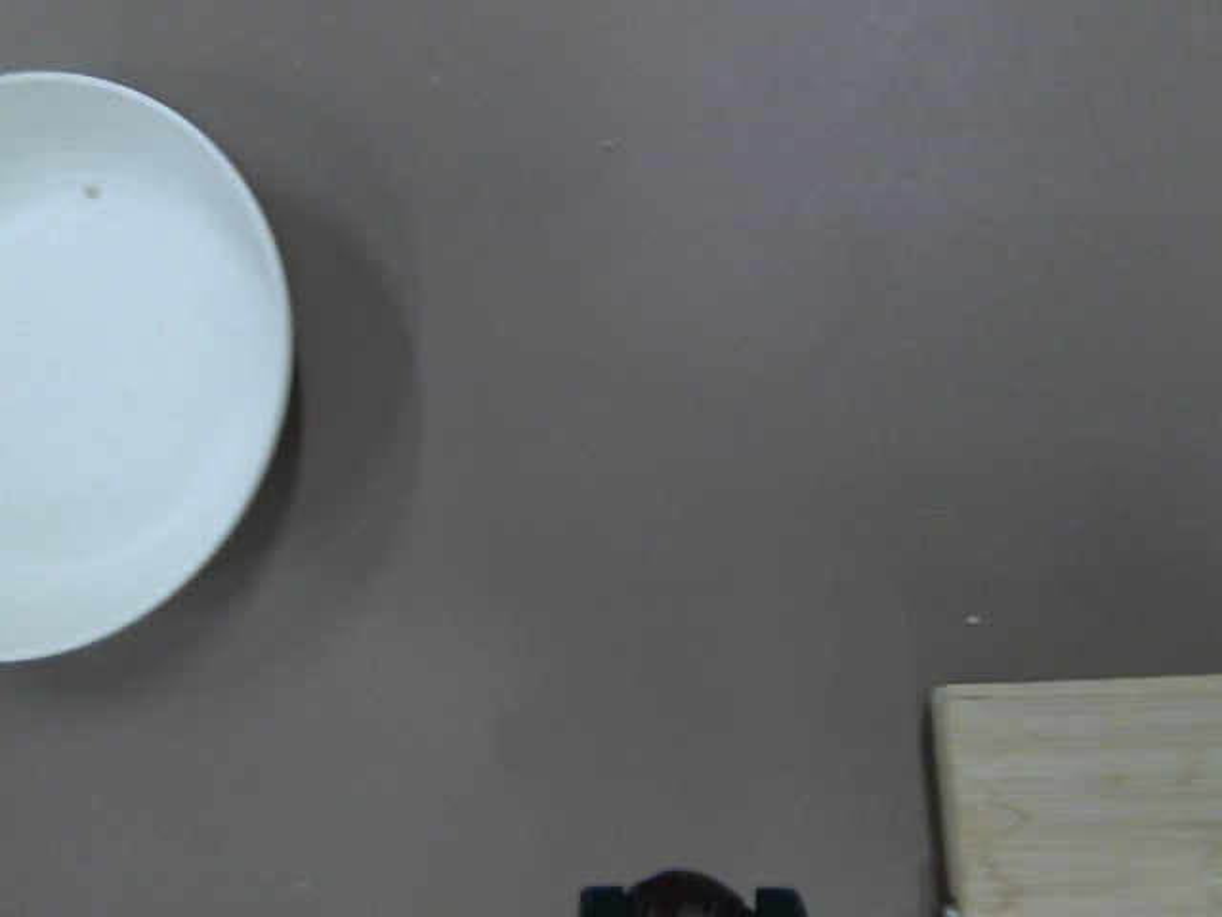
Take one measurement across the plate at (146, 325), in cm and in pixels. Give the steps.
Real size ≈ 17.5 cm
Edges: (146, 96), (146, 612)
Size in the image = 612 - 96 = 516 px
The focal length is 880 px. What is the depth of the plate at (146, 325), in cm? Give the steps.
Distance = focal length * real size / size in the image = 880 * 17.5 / 516 = 29.8 cm
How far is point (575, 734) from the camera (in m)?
0.287
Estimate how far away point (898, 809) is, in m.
0.271
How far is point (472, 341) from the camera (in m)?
0.306
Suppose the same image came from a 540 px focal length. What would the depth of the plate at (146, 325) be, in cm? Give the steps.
Distance = focal length * real size / size in the image = 540 * 17.5 / 516 = 18.3 cm
